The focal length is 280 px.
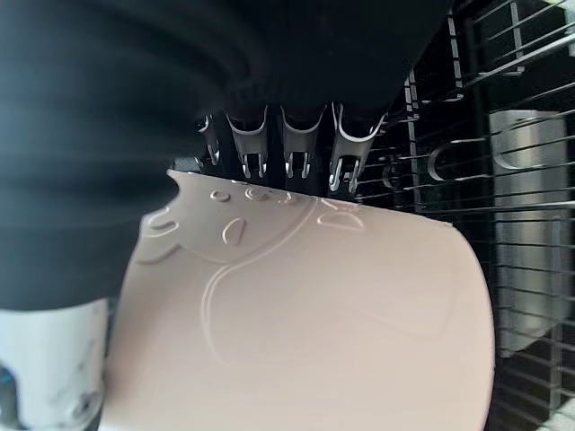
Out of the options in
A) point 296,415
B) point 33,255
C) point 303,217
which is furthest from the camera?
point 303,217

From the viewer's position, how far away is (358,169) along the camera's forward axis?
4.64 inches

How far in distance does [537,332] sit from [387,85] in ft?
1.521

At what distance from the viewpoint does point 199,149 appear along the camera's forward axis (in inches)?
2.64

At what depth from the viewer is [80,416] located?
0.062 meters

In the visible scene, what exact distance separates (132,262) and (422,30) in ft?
0.314

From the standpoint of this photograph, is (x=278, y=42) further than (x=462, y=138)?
No

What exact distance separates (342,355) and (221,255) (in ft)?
0.150

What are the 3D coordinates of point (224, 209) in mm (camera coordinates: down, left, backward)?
(-7, 18, -99)

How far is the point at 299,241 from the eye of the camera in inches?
3.70

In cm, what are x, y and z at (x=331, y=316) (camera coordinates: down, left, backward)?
(2.5, -1.6, -8.2)

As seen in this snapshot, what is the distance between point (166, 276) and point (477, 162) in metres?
0.377

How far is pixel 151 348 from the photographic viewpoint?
2.93 inches

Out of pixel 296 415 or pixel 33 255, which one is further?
pixel 296 415

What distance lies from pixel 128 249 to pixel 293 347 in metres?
0.049

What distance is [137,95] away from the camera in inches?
1.86

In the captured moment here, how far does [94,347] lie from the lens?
0.203ft

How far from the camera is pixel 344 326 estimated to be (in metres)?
0.081

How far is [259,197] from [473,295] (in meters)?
0.075

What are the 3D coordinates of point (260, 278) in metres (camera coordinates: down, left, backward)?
(0.015, 0.004, -0.086)

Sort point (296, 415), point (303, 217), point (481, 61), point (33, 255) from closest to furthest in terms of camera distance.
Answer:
1. point (33, 255)
2. point (296, 415)
3. point (303, 217)
4. point (481, 61)

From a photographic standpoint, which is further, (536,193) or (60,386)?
(536,193)

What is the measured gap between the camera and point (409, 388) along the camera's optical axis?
0.075 m
